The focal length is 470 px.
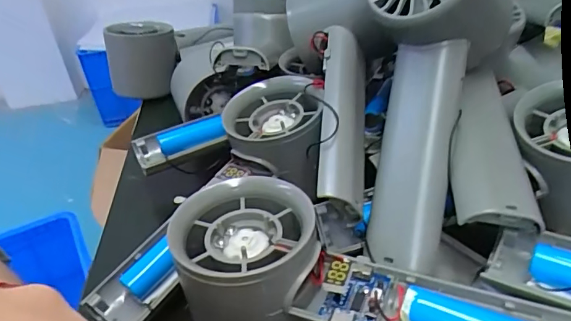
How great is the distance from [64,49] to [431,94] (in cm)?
185.6

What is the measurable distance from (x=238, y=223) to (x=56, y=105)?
1.99 m

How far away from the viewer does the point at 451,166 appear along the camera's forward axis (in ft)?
0.68

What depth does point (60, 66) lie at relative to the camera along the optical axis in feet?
6.03

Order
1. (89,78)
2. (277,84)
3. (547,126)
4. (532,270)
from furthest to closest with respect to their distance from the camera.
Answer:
1. (89,78)
2. (277,84)
3. (547,126)
4. (532,270)

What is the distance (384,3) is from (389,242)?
0.11 metres

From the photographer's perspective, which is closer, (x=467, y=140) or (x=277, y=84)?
(x=467, y=140)

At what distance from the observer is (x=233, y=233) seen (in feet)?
0.63

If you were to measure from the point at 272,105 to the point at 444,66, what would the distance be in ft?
0.32

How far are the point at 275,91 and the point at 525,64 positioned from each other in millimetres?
149

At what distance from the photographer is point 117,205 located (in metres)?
0.32

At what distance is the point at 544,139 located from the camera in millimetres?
216

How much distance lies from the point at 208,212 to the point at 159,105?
21.8 cm

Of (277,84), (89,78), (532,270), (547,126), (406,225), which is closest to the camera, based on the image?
(532,270)

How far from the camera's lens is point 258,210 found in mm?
197

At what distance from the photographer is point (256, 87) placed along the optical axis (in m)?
0.27

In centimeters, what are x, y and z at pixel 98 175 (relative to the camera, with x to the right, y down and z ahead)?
(-40.8, 3.2, 101.5)

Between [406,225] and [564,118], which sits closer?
[406,225]

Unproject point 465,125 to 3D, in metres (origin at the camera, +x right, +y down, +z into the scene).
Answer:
(0.081, -0.016, 0.210)

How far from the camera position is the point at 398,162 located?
21.5 centimetres

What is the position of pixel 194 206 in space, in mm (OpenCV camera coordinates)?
(-38, 19, 195)

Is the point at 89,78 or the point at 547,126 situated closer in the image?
the point at 547,126

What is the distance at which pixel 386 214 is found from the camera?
0.692 ft
